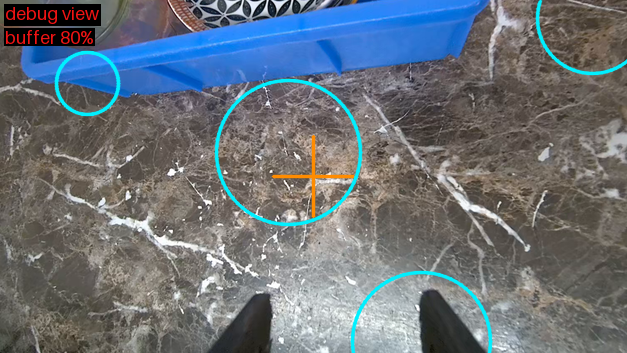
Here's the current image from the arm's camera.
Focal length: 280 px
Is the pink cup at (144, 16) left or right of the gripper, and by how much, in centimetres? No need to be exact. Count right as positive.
-17

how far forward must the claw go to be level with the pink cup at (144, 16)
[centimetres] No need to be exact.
20

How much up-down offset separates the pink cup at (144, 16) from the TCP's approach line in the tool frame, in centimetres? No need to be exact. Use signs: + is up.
7

